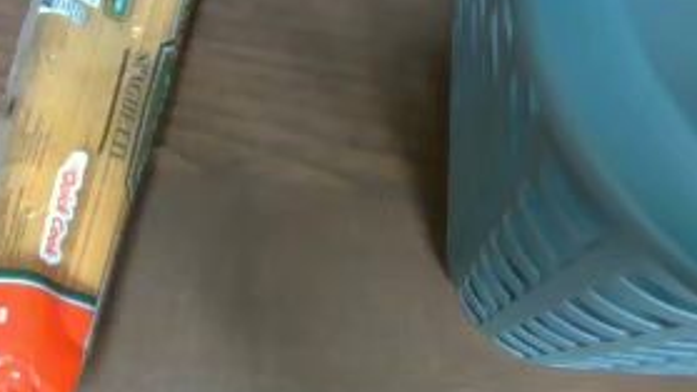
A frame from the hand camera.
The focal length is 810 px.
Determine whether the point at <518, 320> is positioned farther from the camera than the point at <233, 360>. no
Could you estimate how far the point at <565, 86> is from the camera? 12.6 centimeters
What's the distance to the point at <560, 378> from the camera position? 39.0 centimeters
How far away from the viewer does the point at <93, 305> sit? 34.0 centimeters
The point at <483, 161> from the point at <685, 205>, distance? 16.2 centimeters
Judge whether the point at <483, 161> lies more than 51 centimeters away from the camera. no
